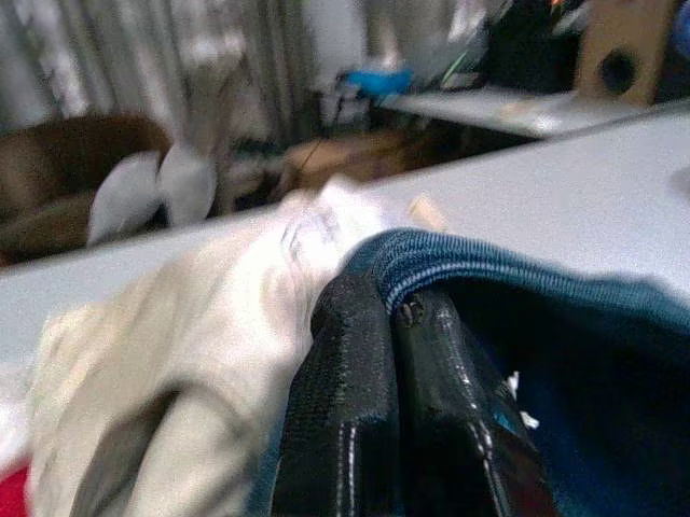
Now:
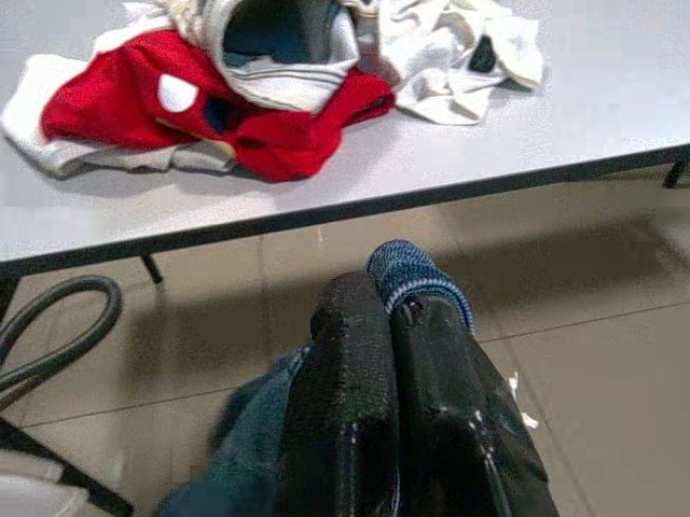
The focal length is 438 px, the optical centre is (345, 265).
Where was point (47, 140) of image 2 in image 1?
out of view
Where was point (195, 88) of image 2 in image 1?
out of view
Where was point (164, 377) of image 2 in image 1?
out of view
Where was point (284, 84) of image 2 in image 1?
out of view
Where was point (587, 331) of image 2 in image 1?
out of view
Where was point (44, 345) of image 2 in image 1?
out of view
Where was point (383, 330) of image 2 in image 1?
on the gripper
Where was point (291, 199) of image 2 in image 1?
out of view
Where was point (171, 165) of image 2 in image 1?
out of view
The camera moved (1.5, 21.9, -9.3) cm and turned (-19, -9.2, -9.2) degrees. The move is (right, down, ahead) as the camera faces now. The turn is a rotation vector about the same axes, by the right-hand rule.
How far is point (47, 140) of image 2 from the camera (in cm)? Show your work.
Same point in image 1: out of view, so can't triangulate
Depth by eye: about 30.9 cm
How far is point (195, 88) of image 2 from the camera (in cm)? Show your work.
Same point in image 1: out of view, so can't triangulate
Depth by eye: about 28.5 cm
